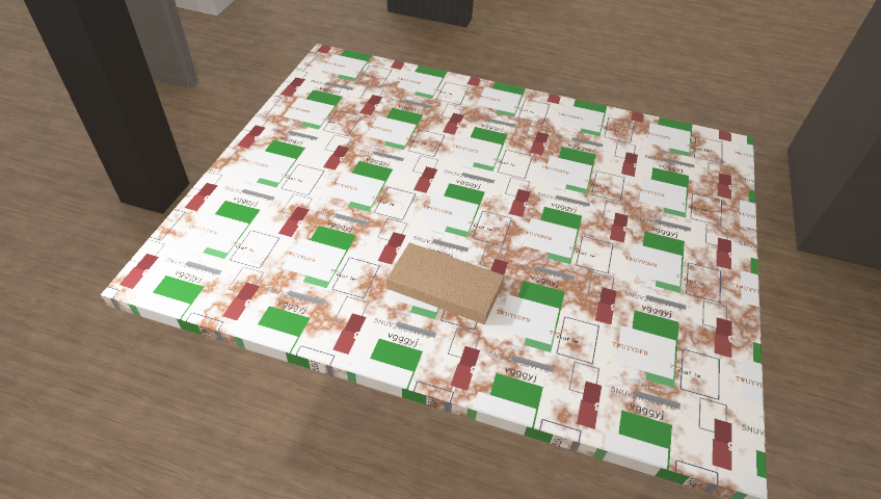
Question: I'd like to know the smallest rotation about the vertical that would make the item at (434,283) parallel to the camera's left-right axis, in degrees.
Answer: 23

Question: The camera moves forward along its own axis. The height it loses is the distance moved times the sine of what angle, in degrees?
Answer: 49

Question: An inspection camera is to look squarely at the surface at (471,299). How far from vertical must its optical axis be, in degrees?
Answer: 0

